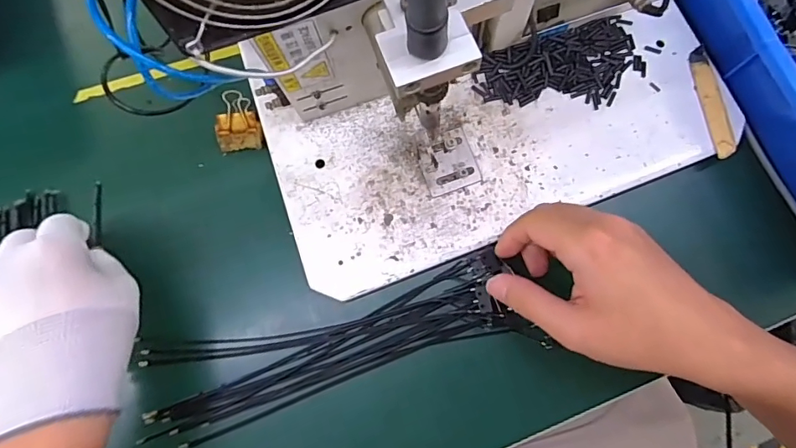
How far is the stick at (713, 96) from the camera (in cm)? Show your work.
Edges: (695, 49), (729, 157)
Real size ≈ 9.9 cm
Size in pixels = √((729 - 695)² + (157 - 49)²) = 113 px
Focal length ≈ 470 px
Distance from the camera = focal length × real size / size in pixels = 470 × 9.9 / 113 = 41.2 cm
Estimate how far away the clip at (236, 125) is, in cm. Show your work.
Edges: (234, 89), (234, 153)
Real size ≈ 5.4 cm
Size in pixels = 153 - 89 = 64 px
Distance from the camera = focal length × real size / size in pixels = 470 × 5.4 / 64 = 39.7 cm
